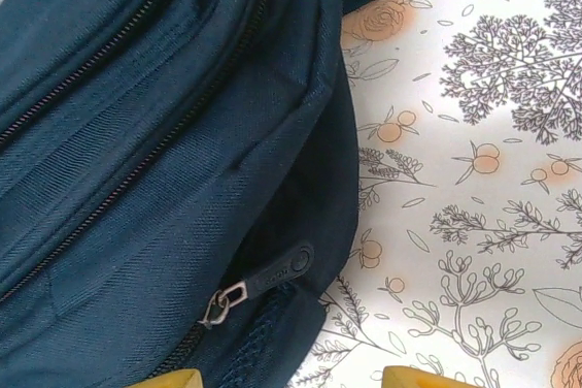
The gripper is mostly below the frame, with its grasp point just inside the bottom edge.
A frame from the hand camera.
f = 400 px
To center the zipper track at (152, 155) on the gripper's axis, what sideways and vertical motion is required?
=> 3.9 cm to the left; 4.4 cm up
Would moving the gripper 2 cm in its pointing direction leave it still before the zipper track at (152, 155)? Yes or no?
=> yes
